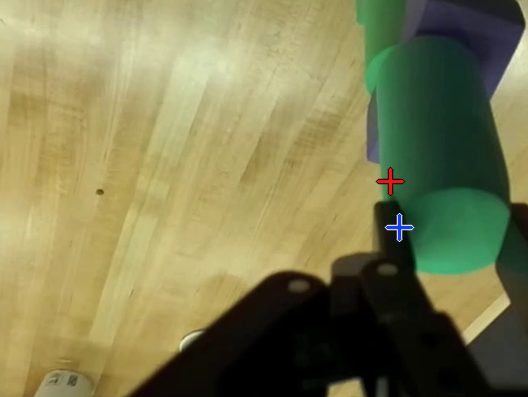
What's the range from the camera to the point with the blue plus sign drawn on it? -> The depth is 14.6 centimetres.
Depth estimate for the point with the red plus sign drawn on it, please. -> That's 16.1 centimetres.
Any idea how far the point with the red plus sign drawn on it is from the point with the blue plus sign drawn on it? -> Best guess: 1.9 centimetres.
